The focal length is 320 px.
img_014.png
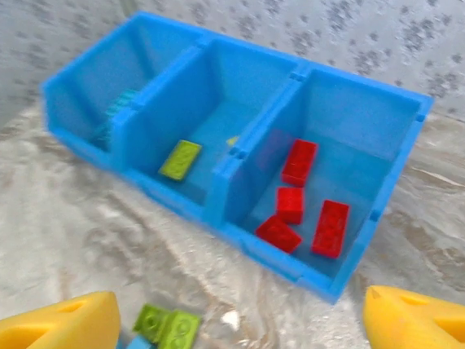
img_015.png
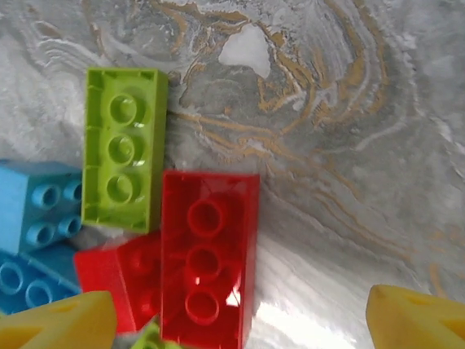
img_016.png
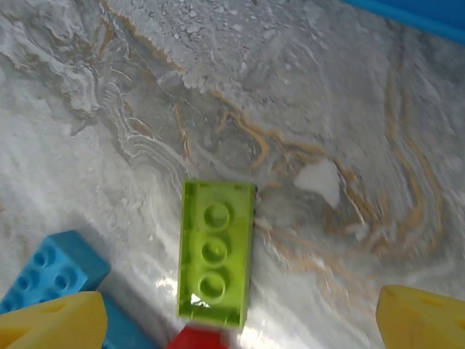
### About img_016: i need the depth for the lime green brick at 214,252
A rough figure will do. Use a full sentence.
The estimated depth of the lime green brick at 214,252 from the camera is 0.15 meters.

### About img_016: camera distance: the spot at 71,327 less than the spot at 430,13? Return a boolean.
true

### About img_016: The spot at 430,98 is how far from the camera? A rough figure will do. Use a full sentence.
The camera is separated from the spot at 430,98 by 0.13 meters.

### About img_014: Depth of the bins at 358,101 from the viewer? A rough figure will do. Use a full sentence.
The depth of the bins at 358,101 is 0.40 meters.

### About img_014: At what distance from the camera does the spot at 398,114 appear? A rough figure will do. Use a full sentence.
The estimated depth of the spot at 398,114 from the camera is 0.38 meters.

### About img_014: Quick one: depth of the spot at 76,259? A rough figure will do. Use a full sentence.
The spot at 76,259 appears at a camera distance of 0.41 meters.

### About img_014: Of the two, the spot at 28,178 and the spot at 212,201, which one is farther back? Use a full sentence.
From the camera's viewpoint, the farther of the spot at 28,178 and the spot at 212,201 is the spot at 28,178.

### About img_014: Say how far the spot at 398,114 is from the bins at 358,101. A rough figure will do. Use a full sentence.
The actual distance between the spot at 398,114 and the bins at 358,101 is close to 0.05 meters.

